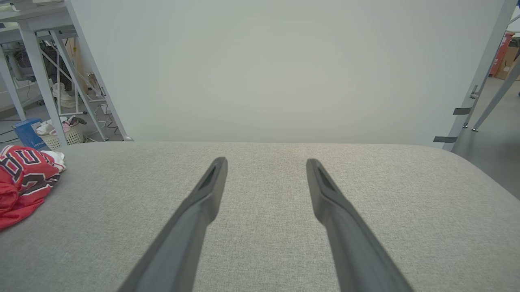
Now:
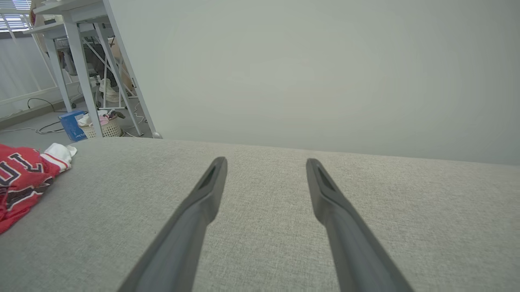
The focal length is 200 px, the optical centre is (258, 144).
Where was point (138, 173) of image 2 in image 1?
[129, 168]
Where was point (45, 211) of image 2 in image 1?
[58, 201]
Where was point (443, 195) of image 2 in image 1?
[337, 163]
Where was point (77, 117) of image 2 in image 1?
[34, 126]
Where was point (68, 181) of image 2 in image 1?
[68, 178]
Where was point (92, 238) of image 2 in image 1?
[107, 211]
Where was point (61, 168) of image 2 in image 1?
[59, 169]
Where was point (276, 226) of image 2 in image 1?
[235, 188]
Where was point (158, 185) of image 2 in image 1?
[148, 174]
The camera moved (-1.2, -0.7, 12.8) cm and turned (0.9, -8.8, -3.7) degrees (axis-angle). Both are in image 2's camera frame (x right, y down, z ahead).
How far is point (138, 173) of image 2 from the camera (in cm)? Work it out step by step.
Same point in image 1: (129, 168)
Lens distortion: small
Corrected for the turn = (129, 168) rotated by (-0.9, 8.8, 3.7) degrees = (167, 162)
Parallax in x = 167 - 138 = 29 px
Pixels from centre = 167 - 258 = -91 px
Depth = (focal length × move right - pixels from centre × move ahead) / parallax = (200 × (-1.2) - (-91) × 12.8) / 29 = (-240 - (-1164.8)) / 29 = 924.8 / 29 = 31.9 cm
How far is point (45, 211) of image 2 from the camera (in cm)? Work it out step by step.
Same point in image 1: (58, 201)
Lens distortion: too large to triangulate
Depth ≈ 25.7 cm
